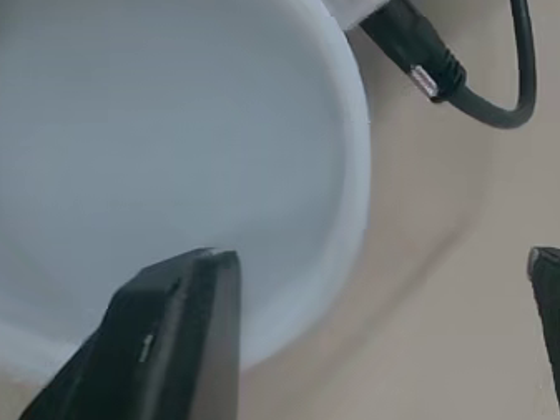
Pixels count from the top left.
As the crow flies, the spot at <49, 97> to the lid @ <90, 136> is 0.3 inches.
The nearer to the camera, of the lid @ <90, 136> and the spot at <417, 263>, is the lid @ <90, 136>.
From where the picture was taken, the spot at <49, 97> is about 3.9 inches away.
